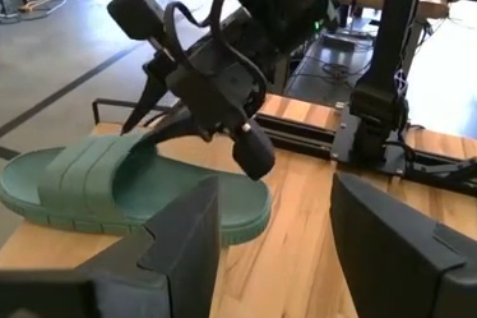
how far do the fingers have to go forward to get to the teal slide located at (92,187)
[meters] 0.226
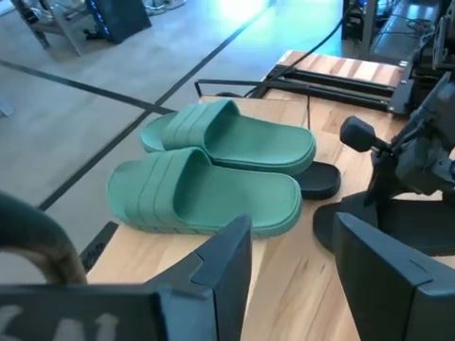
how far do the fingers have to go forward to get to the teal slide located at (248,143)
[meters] 0.326
